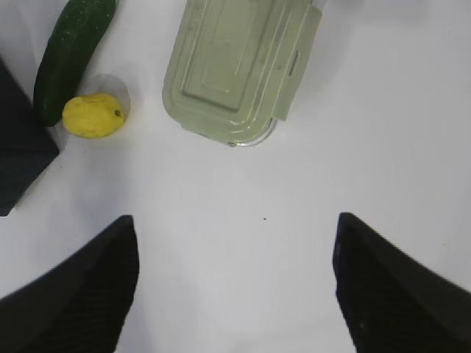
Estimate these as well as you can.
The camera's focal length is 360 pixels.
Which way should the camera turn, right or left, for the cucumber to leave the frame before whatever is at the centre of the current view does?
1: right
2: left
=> 1
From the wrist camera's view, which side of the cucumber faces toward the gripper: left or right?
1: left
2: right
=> 2
